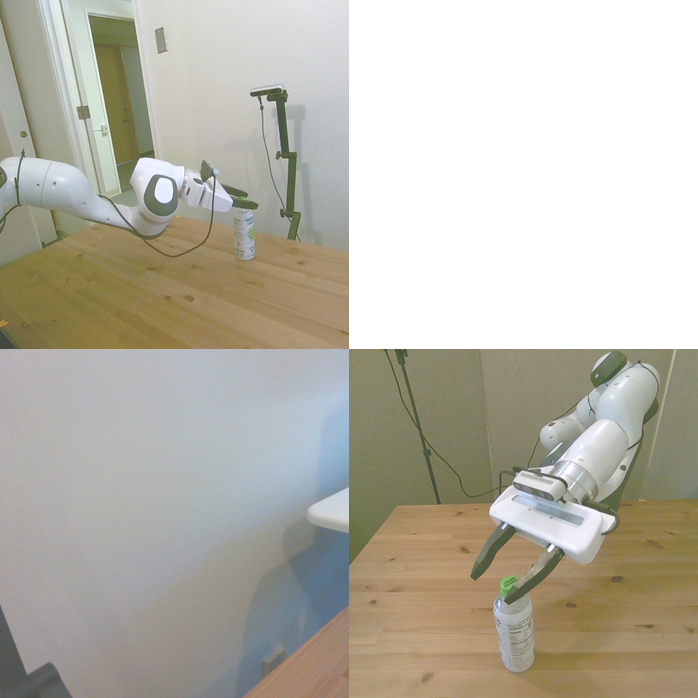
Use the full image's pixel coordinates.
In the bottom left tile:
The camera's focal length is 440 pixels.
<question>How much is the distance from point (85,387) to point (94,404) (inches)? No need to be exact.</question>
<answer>About 1 inch apart.</answer>
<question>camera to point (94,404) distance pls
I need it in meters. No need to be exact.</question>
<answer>It's roughly 0.60 meters from the lens.</answer>
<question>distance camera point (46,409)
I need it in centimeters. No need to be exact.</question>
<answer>Roughly 56 centimeters.</answer>
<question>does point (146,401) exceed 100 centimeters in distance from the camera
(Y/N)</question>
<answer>N</answer>
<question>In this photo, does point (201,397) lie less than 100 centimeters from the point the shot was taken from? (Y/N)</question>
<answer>Y</answer>
